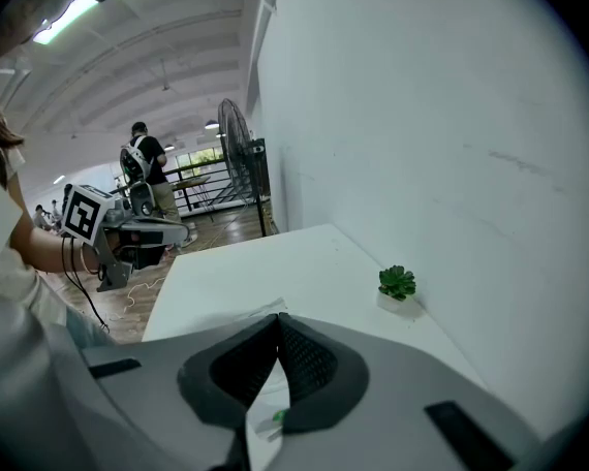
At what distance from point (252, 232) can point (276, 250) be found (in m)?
1.635

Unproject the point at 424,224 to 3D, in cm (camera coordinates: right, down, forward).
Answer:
(24.6, -2.1, 25.4)

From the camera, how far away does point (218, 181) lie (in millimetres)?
2600

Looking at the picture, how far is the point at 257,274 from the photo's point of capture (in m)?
0.384

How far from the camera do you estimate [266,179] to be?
266.2 centimetres

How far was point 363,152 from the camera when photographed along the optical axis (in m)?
0.366

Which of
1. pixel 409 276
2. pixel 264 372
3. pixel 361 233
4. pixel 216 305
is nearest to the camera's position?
pixel 264 372

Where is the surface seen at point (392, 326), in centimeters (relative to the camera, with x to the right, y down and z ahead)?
(18.5, 16.8, 24.4)

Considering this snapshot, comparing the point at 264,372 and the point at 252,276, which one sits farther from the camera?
the point at 252,276

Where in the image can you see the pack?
(271, 416)

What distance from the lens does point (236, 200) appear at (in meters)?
2.818

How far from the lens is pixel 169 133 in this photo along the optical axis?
2.964 m

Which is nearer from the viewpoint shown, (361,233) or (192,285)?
(192,285)

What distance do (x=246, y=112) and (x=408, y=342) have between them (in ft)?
14.492

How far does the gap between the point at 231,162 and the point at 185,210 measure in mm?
2298

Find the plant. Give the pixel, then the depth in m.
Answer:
(397, 282), 0.249 m

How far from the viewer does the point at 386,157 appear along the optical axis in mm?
302

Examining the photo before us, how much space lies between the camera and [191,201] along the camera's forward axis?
8.367 ft

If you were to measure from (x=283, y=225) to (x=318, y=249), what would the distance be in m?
1.104
